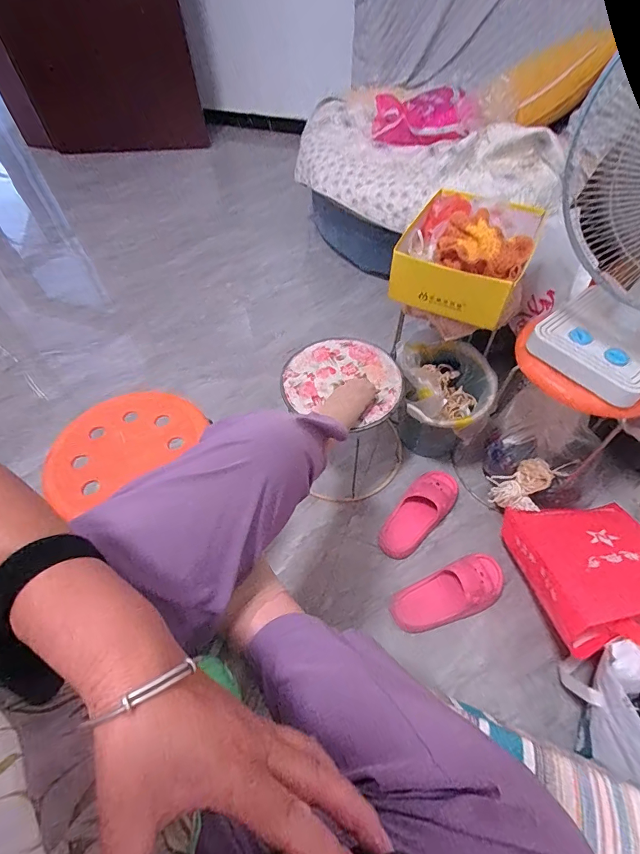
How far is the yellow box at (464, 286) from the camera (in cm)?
92.8
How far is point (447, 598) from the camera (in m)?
0.873
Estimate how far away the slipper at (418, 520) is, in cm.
102.7
